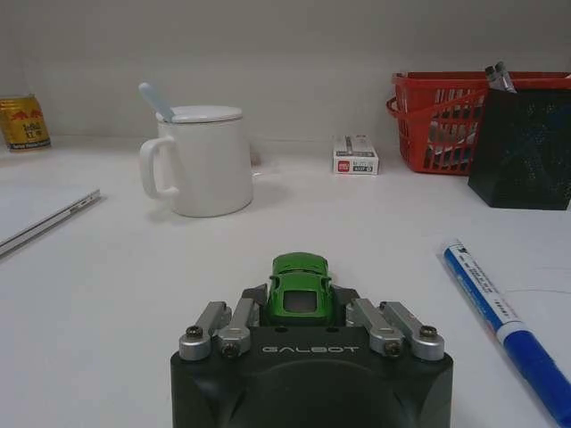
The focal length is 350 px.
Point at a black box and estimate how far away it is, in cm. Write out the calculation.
Location: (520, 169)
Endpoints: (519, 92), (519, 208)
Apparent span = 208 - 92 = 116 px
True span ≈ 11.2 cm
Distance = focal length · true span / apparent span = 350 · 11.2 / 116 = 33.8 cm
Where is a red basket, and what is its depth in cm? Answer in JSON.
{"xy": [439, 109], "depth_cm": 39.6}
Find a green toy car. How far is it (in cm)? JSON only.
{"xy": [300, 300], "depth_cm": 18.5}
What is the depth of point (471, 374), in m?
0.172
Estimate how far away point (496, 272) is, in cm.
24.9
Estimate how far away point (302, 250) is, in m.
0.283
